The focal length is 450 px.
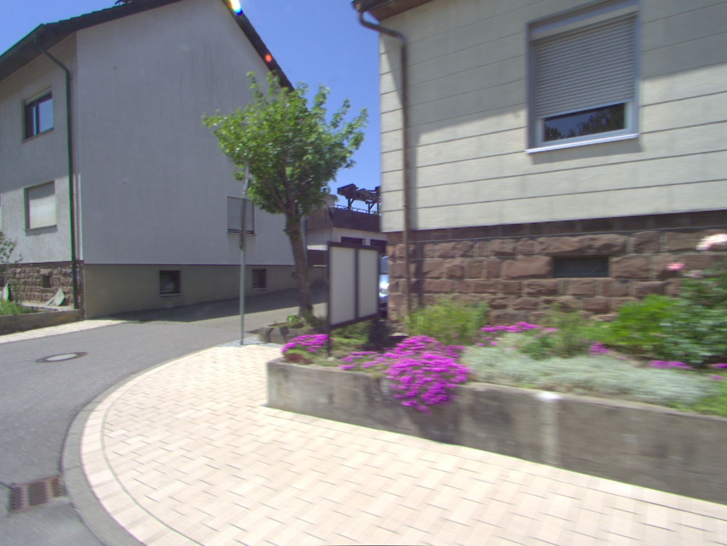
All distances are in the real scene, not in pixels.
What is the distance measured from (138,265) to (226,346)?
23.5 feet

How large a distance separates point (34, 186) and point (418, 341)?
1518cm

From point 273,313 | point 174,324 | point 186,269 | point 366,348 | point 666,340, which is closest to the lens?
point 666,340

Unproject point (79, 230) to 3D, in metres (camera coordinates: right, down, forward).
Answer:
(-7.94, -1.15, 12.67)

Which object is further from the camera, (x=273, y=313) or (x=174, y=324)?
(x=273, y=313)

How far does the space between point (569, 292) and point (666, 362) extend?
1.70 metres

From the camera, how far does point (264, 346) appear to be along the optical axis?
8.00m

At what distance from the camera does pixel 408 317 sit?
17.8 ft

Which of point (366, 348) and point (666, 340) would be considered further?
point (366, 348)

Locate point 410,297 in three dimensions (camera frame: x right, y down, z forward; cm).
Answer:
(68, 34, 644)

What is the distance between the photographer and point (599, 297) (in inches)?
202

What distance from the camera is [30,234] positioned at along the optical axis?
48.0 ft

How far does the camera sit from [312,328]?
794 centimetres

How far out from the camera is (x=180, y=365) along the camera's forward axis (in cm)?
692

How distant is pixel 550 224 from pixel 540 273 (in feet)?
1.91

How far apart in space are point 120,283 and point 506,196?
1191 cm

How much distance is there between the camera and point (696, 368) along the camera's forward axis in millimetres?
3560

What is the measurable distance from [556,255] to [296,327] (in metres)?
4.58

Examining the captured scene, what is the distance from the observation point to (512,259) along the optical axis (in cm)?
572

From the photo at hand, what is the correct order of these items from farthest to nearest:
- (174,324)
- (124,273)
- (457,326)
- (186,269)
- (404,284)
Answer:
(186,269) → (124,273) → (174,324) → (404,284) → (457,326)

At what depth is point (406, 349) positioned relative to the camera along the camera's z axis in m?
4.67

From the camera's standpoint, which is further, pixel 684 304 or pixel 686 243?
pixel 686 243

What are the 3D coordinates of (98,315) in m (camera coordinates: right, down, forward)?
(-7.52, 1.18, 12.82)
